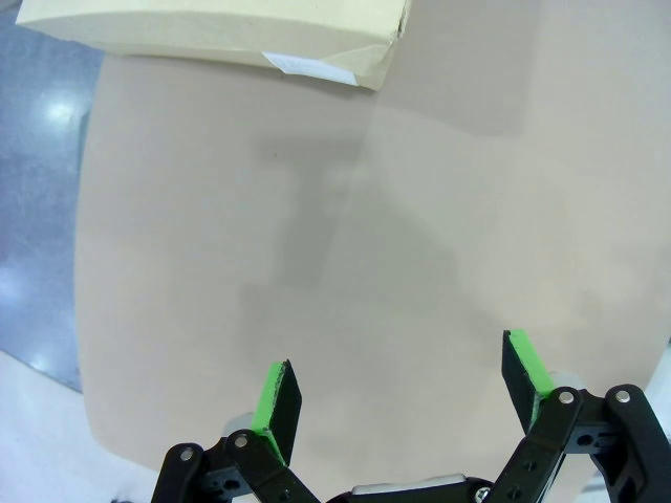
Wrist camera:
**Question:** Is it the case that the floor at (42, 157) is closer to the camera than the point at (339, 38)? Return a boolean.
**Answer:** false

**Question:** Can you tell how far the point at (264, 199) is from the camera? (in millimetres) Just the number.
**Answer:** 272

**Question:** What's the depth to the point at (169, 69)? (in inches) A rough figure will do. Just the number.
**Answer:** 10

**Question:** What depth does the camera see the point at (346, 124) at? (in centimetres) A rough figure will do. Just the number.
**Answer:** 26

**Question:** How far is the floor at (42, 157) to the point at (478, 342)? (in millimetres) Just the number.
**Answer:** 1621

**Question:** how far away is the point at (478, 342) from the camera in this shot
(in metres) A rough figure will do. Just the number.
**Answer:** 0.30

